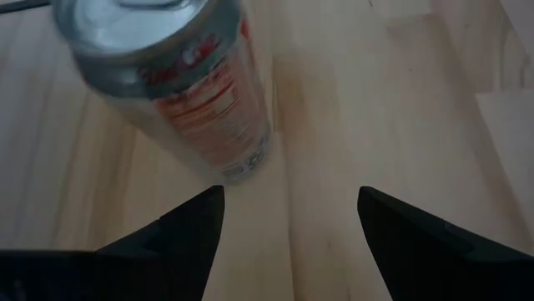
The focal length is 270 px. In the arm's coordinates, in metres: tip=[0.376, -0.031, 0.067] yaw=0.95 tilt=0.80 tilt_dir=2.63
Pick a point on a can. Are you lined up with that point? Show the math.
Can: pixel (162, 51)
Where the gripper would land if lowered vertically: (298, 229)
Offset right in the picture ≈ -0.035 m
Offset up in the picture ≈ 0.030 m
Picture right, in the arm's axes = (cos(yaw), sin(yaw)) = (cos(0.95), sin(0.95)) = (0.582, 0.813)
Picture up, in the arm's axes = (-sin(yaw), cos(yaw)) = (-0.813, 0.582)
Move = offset right × picture right + offset up × picture up = -0.035 × (0.582, 0.813) + 0.030 × (-0.813, 0.582) = (-0.045, -0.011) m
Goal = tip + move = (0.376, -0.031) + (-0.045, -0.011) = (0.331, -0.042) m
Distance to move = √((-0.045)² + (-0.011)²) = 0.046 m
Lined up (within 0.02 m)? 0.046 ≥ 0.02, so no
